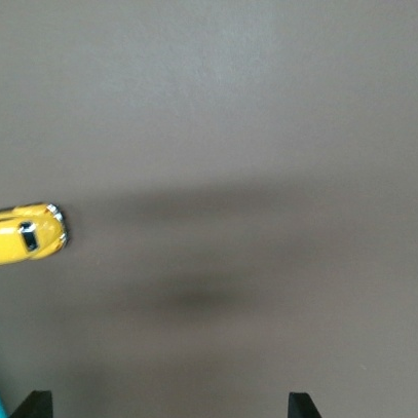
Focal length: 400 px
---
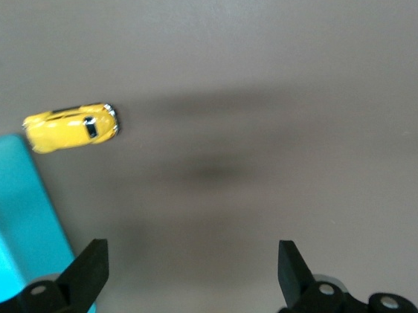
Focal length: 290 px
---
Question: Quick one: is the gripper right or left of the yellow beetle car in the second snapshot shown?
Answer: Right.

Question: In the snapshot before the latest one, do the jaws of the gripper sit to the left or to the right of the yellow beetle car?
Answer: Right.

